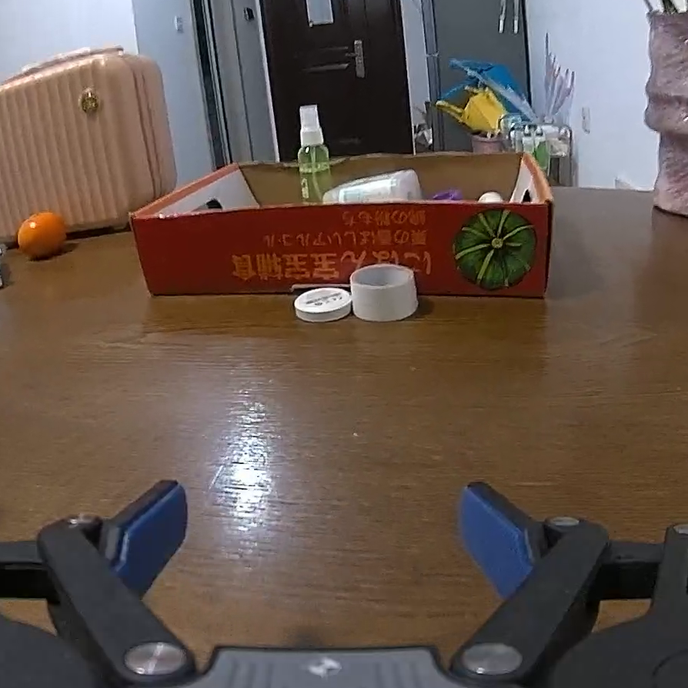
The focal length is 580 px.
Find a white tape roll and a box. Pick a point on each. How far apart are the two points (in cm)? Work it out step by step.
White tape roll: at (382, 292), depth ~ 37.5 cm
Box: at (237, 229), depth ~ 42.6 cm
Difference across the image ~ 11.7 cm
Depth difference = 42.6 - 37.5 = 5.1 cm
Total distance = sqrt(difference across the image**2 + depth difference**2) = sqrt(11.7**2 + 5.1**2) = 12.8 cm
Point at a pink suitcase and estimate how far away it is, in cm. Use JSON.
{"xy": [75, 139], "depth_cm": 65.1}
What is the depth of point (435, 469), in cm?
24.9
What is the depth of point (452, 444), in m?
0.262
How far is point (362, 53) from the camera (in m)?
4.396
